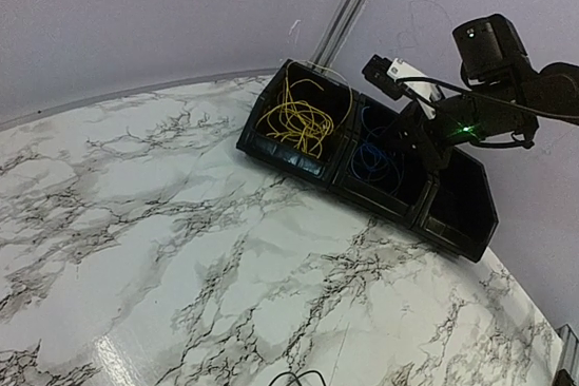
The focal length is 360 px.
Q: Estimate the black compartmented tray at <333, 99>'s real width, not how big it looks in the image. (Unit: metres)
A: Just about 0.118 metres.
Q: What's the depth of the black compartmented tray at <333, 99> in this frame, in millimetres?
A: Roughly 509 millimetres.
